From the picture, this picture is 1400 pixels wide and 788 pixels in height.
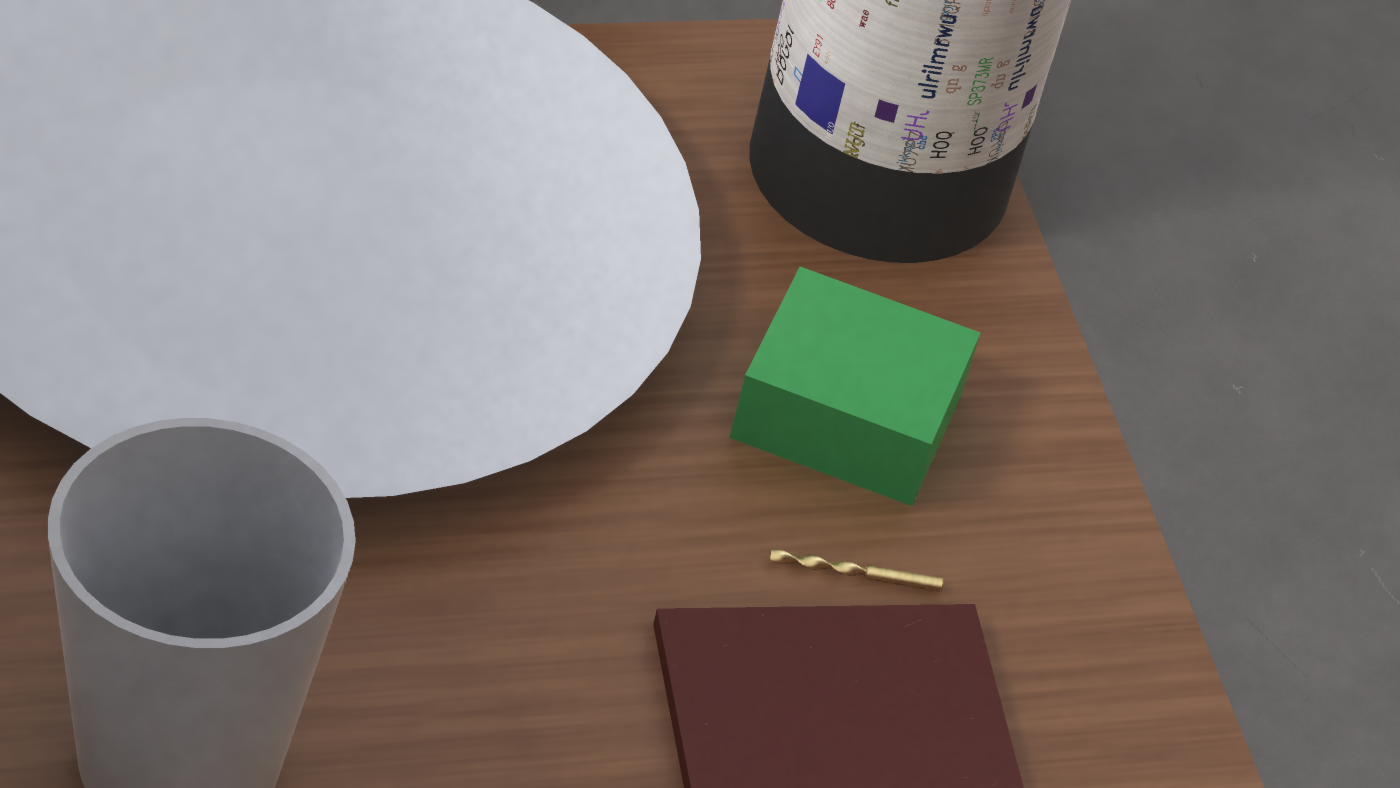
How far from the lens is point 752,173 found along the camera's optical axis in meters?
1.215

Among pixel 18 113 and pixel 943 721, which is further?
pixel 18 113

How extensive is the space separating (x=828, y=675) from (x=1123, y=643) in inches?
3.80

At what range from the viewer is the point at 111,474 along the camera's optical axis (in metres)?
0.964

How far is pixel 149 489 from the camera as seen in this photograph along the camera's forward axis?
3.204ft

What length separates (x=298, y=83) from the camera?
1.203 metres

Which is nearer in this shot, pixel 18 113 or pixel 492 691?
pixel 492 691

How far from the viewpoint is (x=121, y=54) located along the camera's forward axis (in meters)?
1.190

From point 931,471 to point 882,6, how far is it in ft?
0.469

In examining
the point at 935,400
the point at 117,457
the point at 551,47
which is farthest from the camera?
the point at 551,47

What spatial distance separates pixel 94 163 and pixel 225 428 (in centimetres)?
21.9

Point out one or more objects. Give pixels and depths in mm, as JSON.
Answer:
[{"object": "block", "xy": [854, 385], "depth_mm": 1115}, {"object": "plate", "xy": [334, 227], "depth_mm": 1159}]

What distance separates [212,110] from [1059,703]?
0.336 m

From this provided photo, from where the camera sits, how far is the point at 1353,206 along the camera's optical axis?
1254 mm

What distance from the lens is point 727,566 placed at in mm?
1094

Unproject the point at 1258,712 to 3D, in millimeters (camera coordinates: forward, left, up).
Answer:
(1089, -164, -94)

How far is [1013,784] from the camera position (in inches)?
41.14

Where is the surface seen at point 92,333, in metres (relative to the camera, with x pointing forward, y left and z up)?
(1.108, 0.182, 0.018)
